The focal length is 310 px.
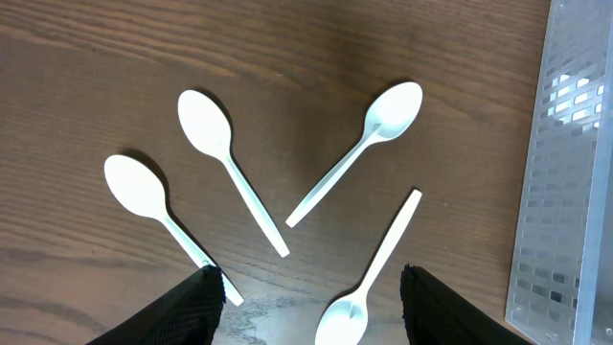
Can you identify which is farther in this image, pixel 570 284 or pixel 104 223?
pixel 104 223

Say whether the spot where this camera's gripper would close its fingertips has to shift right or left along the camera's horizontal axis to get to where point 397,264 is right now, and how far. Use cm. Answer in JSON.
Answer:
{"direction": "right", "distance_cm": 7.9}

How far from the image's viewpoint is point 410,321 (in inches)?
3.45

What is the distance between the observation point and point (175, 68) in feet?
0.96

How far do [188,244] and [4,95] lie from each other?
224mm

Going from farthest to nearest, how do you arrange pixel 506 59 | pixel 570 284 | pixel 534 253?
pixel 506 59 > pixel 534 253 > pixel 570 284

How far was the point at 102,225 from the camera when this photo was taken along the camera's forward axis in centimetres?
27.5

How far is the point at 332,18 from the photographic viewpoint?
29.8 centimetres

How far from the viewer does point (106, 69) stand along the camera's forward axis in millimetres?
291

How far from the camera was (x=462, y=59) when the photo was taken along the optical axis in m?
0.29

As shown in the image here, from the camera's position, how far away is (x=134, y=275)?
0.27 meters

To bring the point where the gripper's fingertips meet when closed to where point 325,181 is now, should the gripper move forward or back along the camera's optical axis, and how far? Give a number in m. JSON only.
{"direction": "forward", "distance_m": 0.185}

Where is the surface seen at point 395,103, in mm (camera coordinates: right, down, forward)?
(76, -61, 277)

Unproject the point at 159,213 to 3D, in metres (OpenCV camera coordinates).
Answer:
(-0.131, 0.035, 0.271)

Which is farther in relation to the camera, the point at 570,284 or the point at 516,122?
the point at 516,122

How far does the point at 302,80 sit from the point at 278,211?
124 mm

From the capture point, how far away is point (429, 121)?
0.29m

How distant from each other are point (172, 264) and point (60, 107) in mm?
180

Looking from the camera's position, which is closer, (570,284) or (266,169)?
(570,284)

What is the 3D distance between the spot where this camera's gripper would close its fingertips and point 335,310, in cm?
19.2

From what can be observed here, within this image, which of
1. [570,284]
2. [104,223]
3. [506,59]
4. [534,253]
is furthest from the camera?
[506,59]

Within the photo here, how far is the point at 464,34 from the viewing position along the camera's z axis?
29.8 centimetres

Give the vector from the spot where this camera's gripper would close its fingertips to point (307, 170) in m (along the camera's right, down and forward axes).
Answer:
(0.000, -0.036, 0.187)

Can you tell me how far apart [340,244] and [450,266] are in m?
0.10

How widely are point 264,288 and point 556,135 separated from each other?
10.97 inches

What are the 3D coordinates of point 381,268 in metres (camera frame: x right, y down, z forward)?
(0.064, 0.084, 0.274)

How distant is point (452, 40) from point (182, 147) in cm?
27.4
